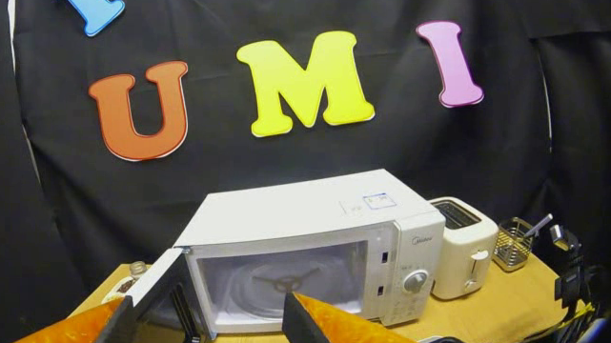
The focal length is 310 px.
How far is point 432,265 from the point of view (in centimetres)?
41.5

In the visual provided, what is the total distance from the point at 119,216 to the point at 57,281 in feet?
1.149

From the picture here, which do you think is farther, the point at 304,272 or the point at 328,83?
the point at 328,83

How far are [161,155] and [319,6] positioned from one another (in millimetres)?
666

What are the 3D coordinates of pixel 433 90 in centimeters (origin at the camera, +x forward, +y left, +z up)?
(80.6, -38.6, 25.5)

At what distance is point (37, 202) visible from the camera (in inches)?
24.82

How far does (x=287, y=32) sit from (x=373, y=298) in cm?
74.5

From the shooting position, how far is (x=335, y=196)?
531mm

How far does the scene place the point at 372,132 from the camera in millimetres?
832

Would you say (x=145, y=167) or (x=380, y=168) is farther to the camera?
(x=380, y=168)

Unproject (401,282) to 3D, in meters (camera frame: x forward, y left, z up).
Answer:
(0.419, -0.156, -0.184)

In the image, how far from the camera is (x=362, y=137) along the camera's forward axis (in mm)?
834

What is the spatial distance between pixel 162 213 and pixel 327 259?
0.478 metres

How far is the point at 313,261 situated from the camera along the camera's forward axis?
62.0 cm

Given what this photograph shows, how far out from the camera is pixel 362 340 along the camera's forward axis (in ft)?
0.341

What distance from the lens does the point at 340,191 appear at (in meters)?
0.556

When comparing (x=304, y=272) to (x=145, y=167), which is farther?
(x=145, y=167)

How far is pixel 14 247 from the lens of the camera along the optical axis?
542 mm

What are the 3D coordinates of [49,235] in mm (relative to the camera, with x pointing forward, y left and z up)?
(657, 751, -235)

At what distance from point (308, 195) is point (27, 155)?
0.802 metres
